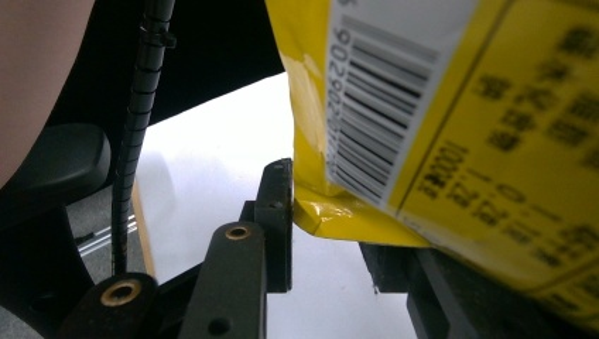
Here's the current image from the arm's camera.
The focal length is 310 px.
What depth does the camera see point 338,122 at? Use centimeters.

Looks like 6.5 cm.

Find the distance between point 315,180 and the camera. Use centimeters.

I'd estimate 8.4 cm.

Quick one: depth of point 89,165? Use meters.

I'd estimate 0.209 m.

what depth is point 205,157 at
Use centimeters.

29.8 cm.

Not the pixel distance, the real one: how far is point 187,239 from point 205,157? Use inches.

Roughly 3.6 in.

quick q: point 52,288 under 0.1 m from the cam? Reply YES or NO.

NO

